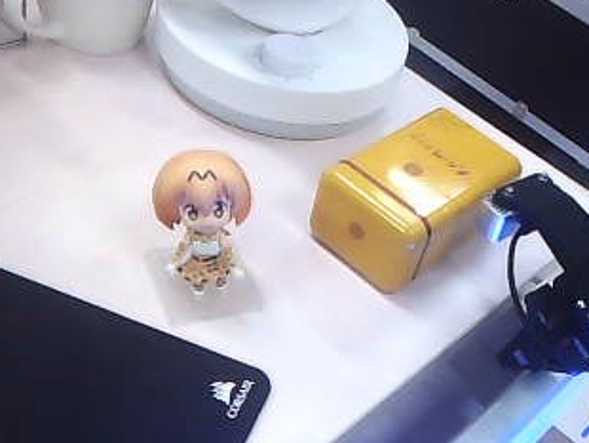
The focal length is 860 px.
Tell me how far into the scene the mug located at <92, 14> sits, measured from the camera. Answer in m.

Around 0.659 meters

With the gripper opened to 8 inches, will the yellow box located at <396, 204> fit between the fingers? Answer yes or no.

Yes

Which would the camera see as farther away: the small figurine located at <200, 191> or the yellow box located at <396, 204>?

The yellow box

